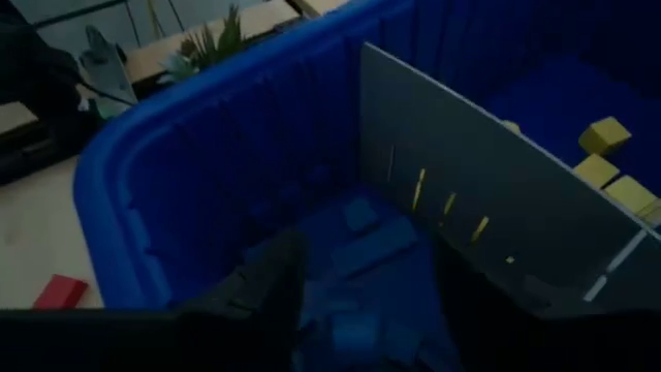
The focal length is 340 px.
Would the claim 'the blue block at <394, 238> sits to the left of the red block at <65, 288> from the camera's view' be accurate?
no

Taking horizontal pixel position as a number rising toward the right, does the red block at <65, 288> score higher than the blue block at <394, 238>?
no

